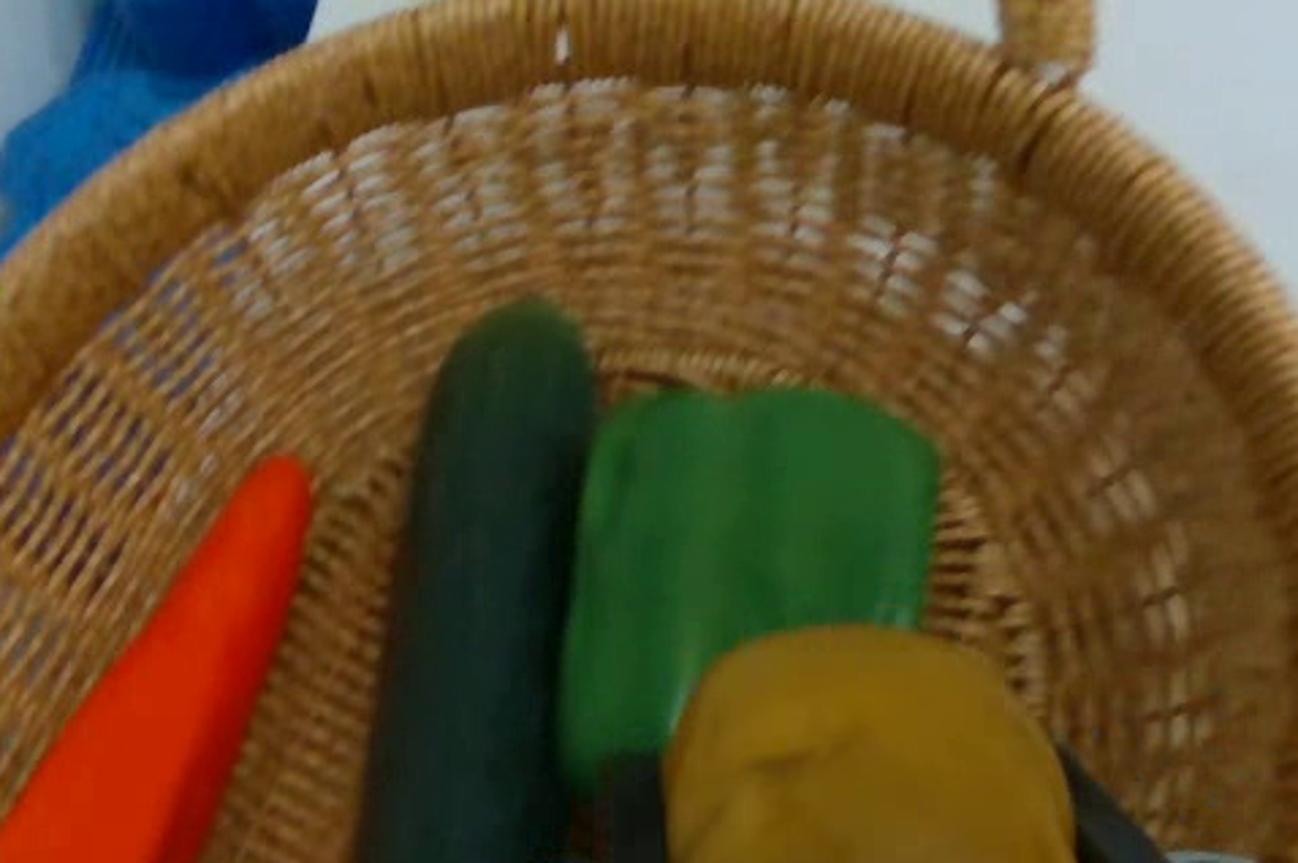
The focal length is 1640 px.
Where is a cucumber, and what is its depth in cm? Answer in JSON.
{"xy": [465, 788], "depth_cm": 27.4}
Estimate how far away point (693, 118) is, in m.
0.329
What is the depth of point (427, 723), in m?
0.281
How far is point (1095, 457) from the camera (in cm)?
30.8
